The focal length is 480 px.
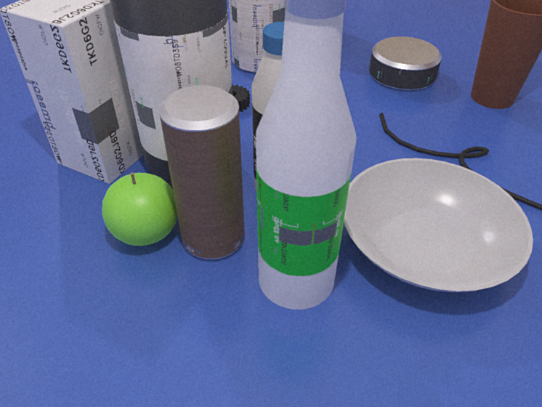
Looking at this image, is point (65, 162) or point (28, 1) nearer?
point (28, 1)

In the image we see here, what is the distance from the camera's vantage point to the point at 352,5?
31.02 inches

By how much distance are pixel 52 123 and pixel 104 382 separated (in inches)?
9.69

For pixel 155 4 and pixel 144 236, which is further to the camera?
pixel 144 236

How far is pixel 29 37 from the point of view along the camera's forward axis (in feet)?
1.25

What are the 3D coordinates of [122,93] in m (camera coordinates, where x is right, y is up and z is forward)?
(-0.135, 0.100, 0.437)

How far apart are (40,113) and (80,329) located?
0.693 feet

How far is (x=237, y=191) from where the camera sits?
36.0 cm

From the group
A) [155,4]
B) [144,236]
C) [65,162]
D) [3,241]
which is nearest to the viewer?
[155,4]

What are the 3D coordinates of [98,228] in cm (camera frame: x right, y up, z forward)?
(-15.0, -2.2, 42.1)

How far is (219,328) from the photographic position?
1.146 ft

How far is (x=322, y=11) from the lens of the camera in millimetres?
223

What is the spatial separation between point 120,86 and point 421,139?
1.019ft

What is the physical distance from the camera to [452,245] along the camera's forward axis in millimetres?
403

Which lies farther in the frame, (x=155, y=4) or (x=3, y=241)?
(x=3, y=241)

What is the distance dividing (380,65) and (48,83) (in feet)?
1.22

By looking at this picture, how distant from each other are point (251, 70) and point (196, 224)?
1.027ft

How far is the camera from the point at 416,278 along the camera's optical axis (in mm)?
372

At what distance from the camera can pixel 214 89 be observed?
13.09 inches

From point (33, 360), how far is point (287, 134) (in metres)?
0.23

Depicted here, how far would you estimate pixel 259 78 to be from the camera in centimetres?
37.6

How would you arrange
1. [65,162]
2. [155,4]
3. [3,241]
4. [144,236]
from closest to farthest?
[155,4], [144,236], [3,241], [65,162]

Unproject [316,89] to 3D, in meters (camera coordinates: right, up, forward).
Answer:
(0.024, 0.059, 0.249)
